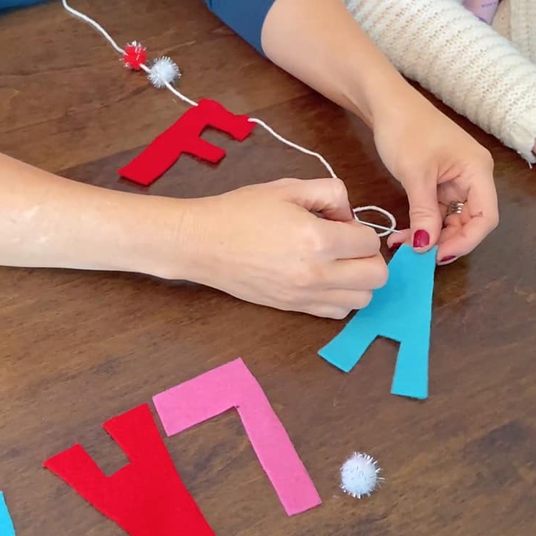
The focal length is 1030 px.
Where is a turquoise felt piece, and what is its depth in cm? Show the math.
Location: (394, 322)
Endpoints: (391, 391), (419, 253)
Size in pixels = sqrt((419 - 391)**2 + (391 - 253)**2) = 141 px
True size ~ 6.8 cm
Depth = focal length * true size / size in pixels = 1030 * 6.8 / 141 = 49.7 cm
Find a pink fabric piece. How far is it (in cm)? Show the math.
Location: (254, 423)
Endpoints: (188, 381), (321, 500)
Size in pixels = sqrt((321 - 188)**2 + (500 - 381)**2) = 178 px
True size ~ 8.0 cm
Depth = focal length * true size / size in pixels = 1030 * 8.0 / 178 = 46.3 cm
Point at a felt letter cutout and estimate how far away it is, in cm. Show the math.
Location: (135, 481)
Endpoints: (76, 445), (211, 534)
Size in pixels = sqrt((211 - 76)**2 + (534 - 445)**2) = 162 px
True size ~ 7.0 cm
Depth = focal length * true size / size in pixels = 1030 * 7.0 / 162 = 44.5 cm
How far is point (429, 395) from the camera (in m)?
0.471
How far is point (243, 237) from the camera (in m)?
0.486
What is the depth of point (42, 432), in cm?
45.4
